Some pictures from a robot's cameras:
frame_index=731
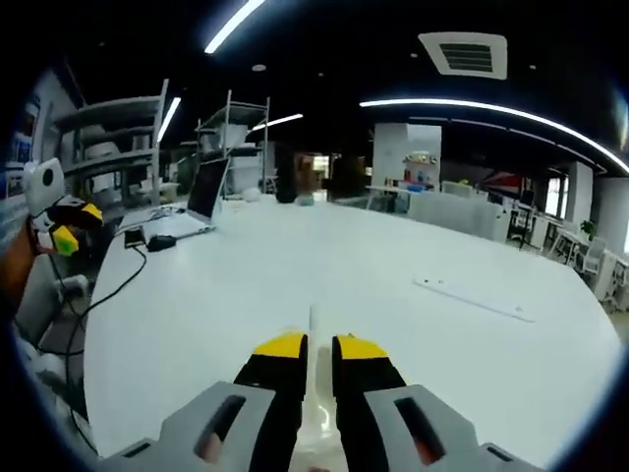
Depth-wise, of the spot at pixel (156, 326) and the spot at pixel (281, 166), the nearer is the spot at pixel (156, 326).
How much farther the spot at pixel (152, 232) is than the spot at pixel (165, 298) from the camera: 29 centimetres.
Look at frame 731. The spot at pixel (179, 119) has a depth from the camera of 364 centimetres.
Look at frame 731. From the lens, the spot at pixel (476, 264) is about 46 centimetres away.
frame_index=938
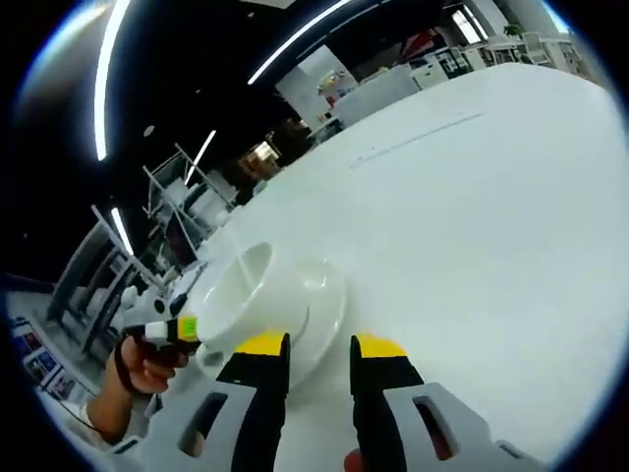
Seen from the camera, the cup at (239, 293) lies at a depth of 17 centimetres.
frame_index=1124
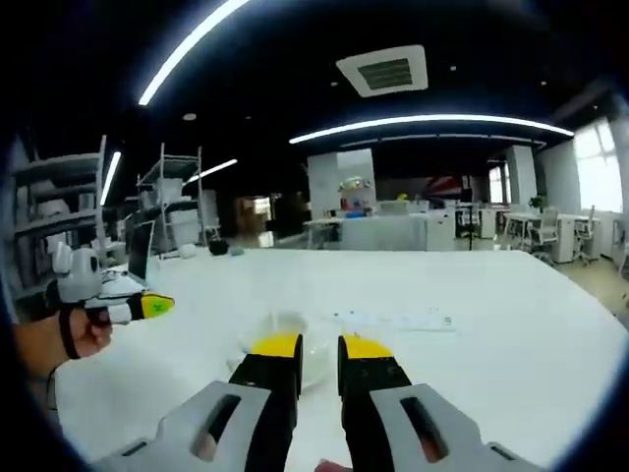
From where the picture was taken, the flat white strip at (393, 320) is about 36 centimetres away.
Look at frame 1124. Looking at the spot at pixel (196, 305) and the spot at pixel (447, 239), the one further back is the spot at pixel (447, 239).
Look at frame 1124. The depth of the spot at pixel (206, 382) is 21 centimetres.
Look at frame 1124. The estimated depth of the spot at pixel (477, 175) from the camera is 397 centimetres.
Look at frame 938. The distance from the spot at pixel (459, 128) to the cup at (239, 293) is 37 centimetres.
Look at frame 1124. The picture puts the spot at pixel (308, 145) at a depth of 467 centimetres.
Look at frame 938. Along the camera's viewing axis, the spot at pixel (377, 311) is 14 centimetres out.
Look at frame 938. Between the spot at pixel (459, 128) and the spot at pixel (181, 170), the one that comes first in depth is the spot at pixel (459, 128).
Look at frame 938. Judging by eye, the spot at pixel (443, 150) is 23 centimetres from the camera.
